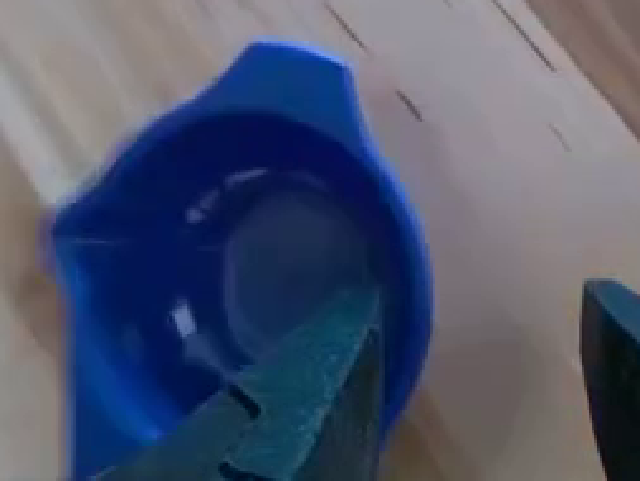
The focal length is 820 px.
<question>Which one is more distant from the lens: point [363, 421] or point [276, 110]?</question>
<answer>point [276, 110]</answer>
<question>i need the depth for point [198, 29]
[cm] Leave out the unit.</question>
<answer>14.2</answer>
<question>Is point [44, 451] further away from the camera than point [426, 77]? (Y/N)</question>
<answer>Y</answer>
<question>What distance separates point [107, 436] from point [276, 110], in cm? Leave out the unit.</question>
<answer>5.3</answer>
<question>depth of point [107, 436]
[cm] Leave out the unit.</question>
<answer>12.5</answer>
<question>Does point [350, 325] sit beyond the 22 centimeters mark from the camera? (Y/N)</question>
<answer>N</answer>
